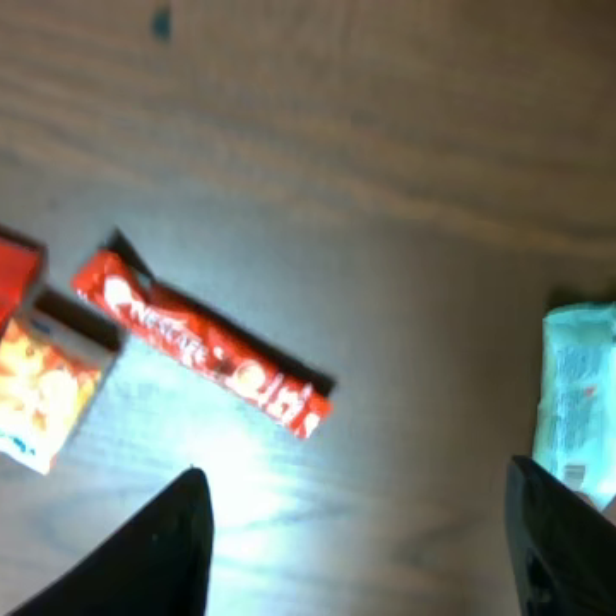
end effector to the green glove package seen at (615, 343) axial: 19.2 centimetres
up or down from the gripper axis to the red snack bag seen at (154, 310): down
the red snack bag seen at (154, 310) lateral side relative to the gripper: left
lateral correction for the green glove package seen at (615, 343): 14.4 centimetres right
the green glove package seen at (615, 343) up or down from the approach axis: down
